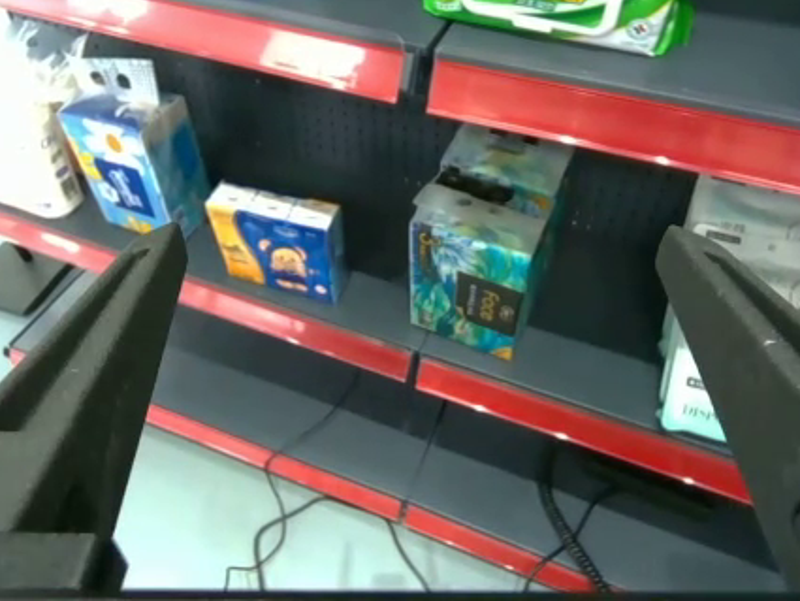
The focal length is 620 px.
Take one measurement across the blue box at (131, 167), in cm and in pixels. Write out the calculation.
Real span ≈ 14.9 cm
Endpoints: (88, 180), (196, 148)
Span in pixels = √((196 - 88)² + (180 - 148)²) = 113 px
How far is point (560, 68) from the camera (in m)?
0.436
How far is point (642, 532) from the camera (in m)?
0.935
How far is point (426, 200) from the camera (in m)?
0.621
